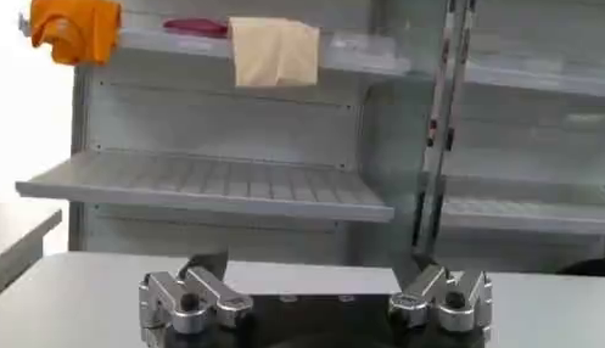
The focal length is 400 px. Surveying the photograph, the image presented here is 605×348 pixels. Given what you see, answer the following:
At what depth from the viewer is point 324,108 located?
4.346 feet

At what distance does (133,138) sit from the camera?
1262 mm

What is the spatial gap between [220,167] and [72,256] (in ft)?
2.50

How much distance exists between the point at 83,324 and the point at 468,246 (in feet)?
4.50

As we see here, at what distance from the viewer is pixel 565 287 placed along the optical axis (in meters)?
0.55

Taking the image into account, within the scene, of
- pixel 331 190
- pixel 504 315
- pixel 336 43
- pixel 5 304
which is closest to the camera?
pixel 5 304

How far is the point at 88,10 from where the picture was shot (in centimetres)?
82.9

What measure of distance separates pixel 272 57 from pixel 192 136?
0.50 meters

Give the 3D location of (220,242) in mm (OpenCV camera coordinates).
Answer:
(-273, 228, 1336)

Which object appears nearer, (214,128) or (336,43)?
(336,43)

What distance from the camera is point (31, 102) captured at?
4.410 ft

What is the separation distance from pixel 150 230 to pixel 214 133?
38.0 cm

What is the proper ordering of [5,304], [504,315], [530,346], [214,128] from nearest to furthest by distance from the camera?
[5,304] → [530,346] → [504,315] → [214,128]

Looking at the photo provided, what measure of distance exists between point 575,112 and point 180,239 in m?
1.44

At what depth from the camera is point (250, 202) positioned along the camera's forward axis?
97.7 cm

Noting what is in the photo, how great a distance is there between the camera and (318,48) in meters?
0.92

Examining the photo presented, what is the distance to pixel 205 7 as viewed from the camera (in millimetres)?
1237

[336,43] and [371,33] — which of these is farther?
[371,33]

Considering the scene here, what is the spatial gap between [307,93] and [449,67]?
53.9cm

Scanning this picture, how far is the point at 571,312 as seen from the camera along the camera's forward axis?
486 millimetres

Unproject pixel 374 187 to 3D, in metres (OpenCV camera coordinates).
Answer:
(0.208, 0.040, 1.188)

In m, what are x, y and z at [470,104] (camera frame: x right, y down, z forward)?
(0.573, -0.240, 1.386)

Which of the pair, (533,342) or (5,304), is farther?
(533,342)
